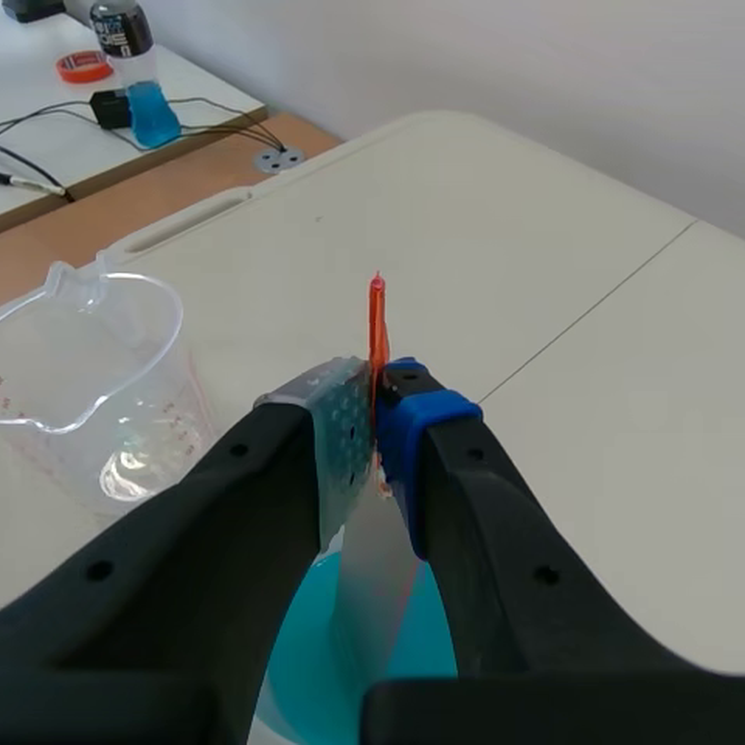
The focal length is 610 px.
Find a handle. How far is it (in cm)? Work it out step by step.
Pixel: (140, 241)
Opposite edges: (109, 257), (248, 187)
Apparent size = √((248 − 109)² + (257 − 187)²) = 156 px
Physical size ≈ 12.5 cm
Distance = focal length × physical size ÷ apparent size = 610 × 12.5 ÷ 156 = 48.9 cm
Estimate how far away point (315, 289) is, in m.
0.410
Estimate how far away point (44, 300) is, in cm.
28.4
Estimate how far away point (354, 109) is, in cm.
89.7
